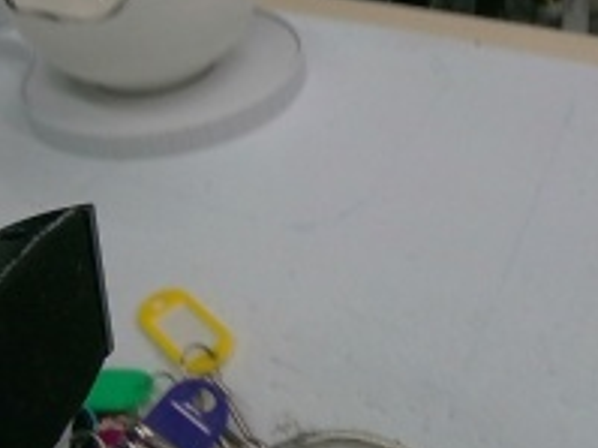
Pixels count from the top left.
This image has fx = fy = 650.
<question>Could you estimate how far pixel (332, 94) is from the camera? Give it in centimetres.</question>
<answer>37.7</answer>
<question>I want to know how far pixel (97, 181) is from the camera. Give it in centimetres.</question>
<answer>32.9</answer>
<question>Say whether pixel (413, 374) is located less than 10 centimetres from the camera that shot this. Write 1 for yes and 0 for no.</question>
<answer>0</answer>
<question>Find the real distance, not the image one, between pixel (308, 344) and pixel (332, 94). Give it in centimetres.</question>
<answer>18.1</answer>
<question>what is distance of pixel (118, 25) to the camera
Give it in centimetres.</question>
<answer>31.0</answer>
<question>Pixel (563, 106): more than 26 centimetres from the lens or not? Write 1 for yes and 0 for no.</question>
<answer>1</answer>
